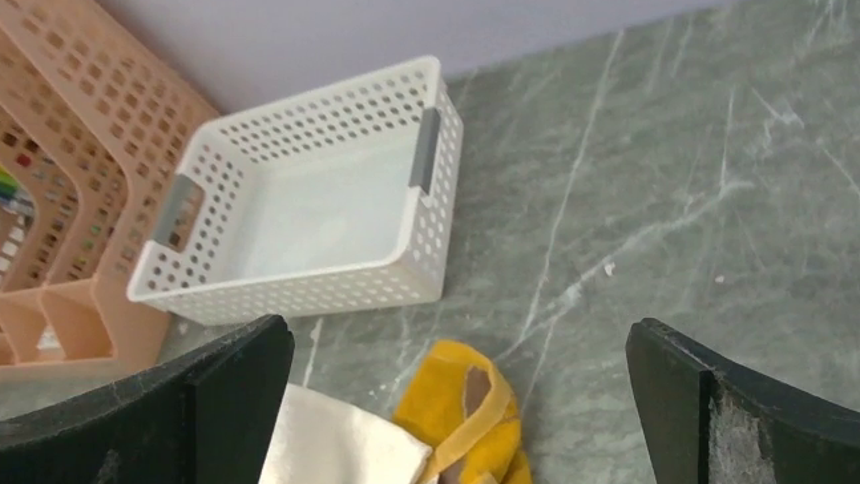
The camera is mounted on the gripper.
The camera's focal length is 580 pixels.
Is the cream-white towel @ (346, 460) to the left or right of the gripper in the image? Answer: Left
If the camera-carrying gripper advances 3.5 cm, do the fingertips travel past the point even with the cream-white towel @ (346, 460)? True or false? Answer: False
